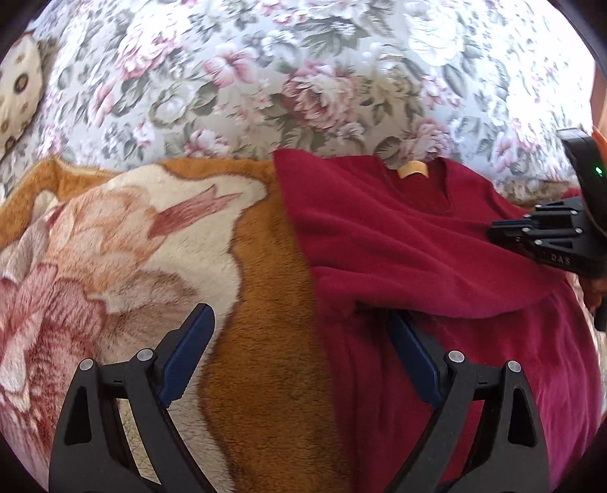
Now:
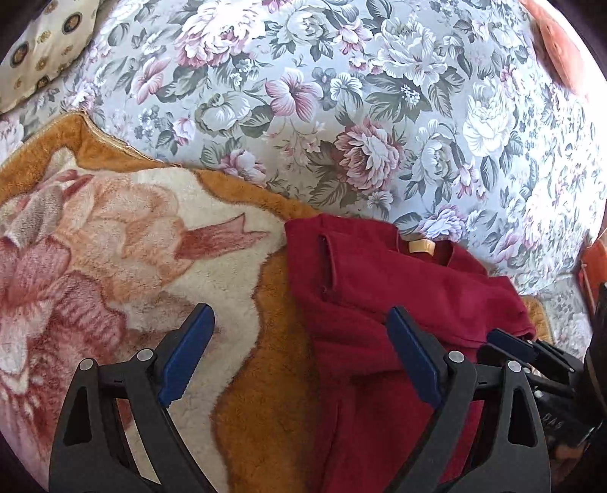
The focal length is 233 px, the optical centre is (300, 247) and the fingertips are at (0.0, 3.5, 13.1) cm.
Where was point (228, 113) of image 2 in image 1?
[178, 103]
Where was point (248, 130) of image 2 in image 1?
[199, 111]
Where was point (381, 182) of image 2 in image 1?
[343, 115]
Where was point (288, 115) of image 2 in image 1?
[231, 83]
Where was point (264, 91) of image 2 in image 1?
[203, 72]
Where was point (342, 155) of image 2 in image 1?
[294, 101]
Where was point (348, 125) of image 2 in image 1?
[291, 72]
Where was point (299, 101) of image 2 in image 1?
[238, 68]
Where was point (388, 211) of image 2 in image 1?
[363, 143]
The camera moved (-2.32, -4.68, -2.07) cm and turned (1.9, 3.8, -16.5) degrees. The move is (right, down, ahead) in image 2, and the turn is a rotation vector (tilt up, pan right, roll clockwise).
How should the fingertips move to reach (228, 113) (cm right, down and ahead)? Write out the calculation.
In image 1: (178, 103)
Lens distortion: too large to triangulate
Depth ≈ 23.1 cm
Right of the camera ≈ -8.4 cm
Down from the camera ≈ -15.6 cm
From the fingertips = (right, down, depth) − fingertips = (-8.4, -15.6, 23.1) − (0.0, 3.5, 13.1) = (-8.4, -19.1, 10.0) cm
Is that point where the fingertips would close? no
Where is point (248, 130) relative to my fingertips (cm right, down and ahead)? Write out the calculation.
In image 1: (199, 111)
Lens distortion: too large to triangulate
Depth ≈ 24.1 cm
Right of the camera ≈ -6.1 cm
Down from the camera ≈ -13.5 cm
From the fingertips = (right, down, depth) − fingertips = (-6.1, -13.5, 24.1) − (0.0, 3.5, 13.1) = (-6.1, -17.0, 11.0) cm
Is that point where the fingertips would close? no
